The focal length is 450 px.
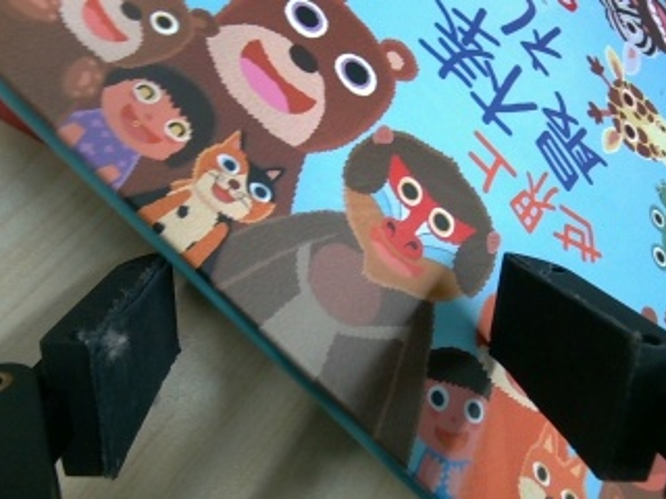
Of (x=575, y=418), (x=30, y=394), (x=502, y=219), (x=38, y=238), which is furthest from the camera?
(x=502, y=219)

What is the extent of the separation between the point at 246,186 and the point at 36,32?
0.044 meters

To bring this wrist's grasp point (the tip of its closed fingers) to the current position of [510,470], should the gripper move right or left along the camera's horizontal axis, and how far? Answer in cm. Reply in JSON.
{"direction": "right", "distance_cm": 3.7}

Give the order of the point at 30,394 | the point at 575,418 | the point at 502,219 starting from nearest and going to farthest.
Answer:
the point at 30,394 → the point at 575,418 → the point at 502,219

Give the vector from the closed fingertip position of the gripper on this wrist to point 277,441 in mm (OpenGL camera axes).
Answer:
(-14, -42, 0)

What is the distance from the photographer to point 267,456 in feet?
0.368

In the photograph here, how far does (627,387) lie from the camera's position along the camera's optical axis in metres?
0.069

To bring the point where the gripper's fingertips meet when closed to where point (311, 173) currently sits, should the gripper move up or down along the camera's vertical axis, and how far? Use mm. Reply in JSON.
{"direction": "up", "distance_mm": 23}

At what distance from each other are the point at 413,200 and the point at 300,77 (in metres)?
0.037

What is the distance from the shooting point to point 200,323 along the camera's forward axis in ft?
0.369

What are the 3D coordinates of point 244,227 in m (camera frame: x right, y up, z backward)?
(-0.016, 0.004, -0.082)

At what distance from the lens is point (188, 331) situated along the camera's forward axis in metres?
0.110

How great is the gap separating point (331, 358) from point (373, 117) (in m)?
0.055

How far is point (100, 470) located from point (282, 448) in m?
0.060

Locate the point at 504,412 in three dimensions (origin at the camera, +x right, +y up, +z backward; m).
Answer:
(0.037, -0.035, -0.100)

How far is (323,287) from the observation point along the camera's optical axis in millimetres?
87

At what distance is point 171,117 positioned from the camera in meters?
0.080

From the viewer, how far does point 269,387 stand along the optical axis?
0.382 feet

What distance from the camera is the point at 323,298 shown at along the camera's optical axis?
0.087m

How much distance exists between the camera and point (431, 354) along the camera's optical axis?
0.314 feet

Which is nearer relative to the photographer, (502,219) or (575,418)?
(575,418)

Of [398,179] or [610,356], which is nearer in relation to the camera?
[610,356]

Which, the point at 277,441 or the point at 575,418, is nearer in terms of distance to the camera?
the point at 575,418

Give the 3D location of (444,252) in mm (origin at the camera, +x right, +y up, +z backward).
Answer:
(25, -1, -104)

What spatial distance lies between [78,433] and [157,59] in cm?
6.5

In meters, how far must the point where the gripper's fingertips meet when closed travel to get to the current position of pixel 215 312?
0.032

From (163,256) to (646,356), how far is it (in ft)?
0.255
